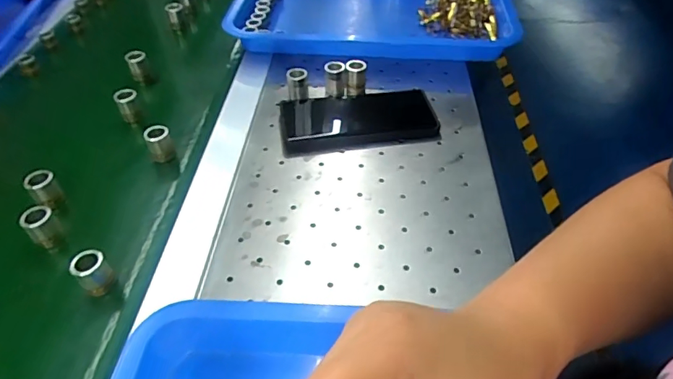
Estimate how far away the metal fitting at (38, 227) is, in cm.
40.5
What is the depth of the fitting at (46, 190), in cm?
43.8
